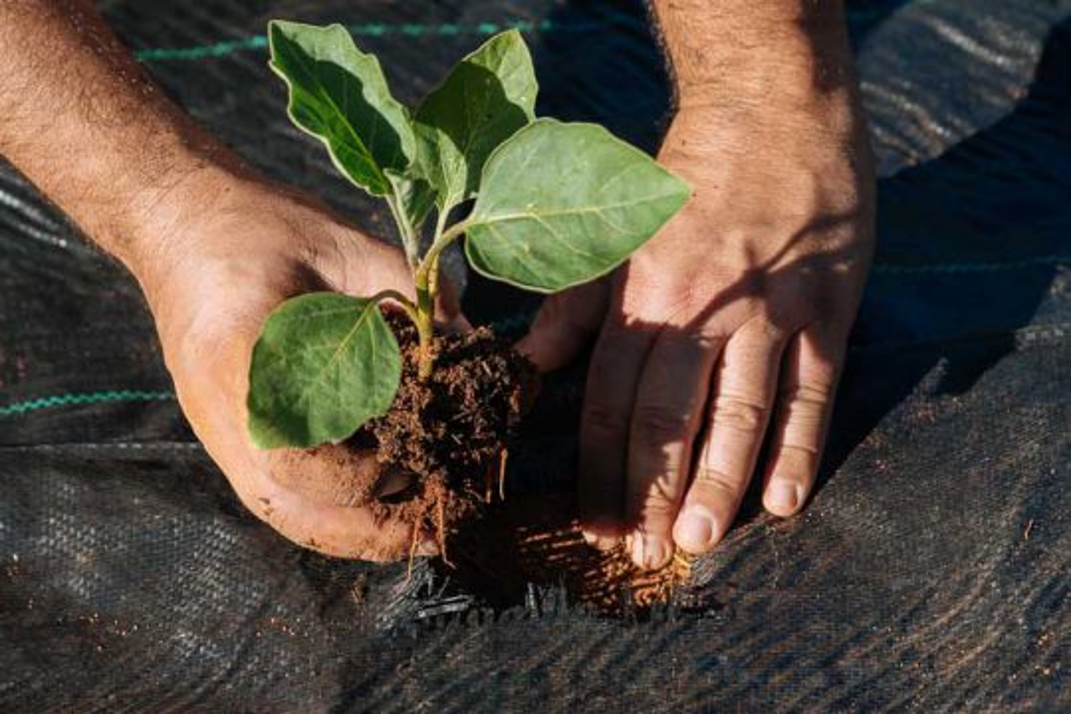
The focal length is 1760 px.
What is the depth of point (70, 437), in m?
0.860
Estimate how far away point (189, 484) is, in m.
0.829
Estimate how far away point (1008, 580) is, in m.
0.768
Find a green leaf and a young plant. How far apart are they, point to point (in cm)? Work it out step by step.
Green leaf: at (566, 205), depth: about 61.2 cm
Young plant: at (439, 171), depth: about 66.3 cm
Gap across the image: about 5.0 cm
Depth gap = 66.3 - 61.2 = 5.1 cm
Distance = sqrt(gap across the image^2 + depth gap^2) = sqrt(5.0^2 + 5.1^2) = 7.1 cm
